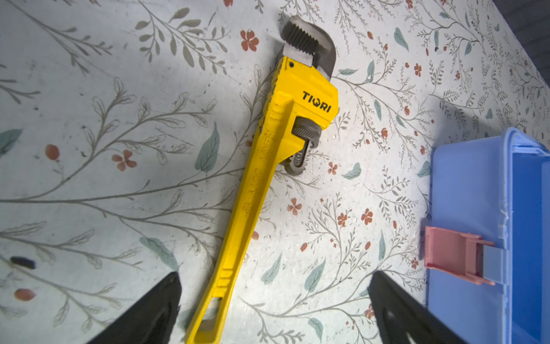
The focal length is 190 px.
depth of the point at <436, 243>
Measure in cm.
23.9 cm
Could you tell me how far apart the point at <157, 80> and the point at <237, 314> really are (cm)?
17.0 cm
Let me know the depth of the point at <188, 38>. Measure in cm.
14.0 cm
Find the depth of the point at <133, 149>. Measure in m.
0.124 m
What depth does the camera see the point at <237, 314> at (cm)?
15.0 cm
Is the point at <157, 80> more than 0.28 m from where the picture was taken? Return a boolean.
false
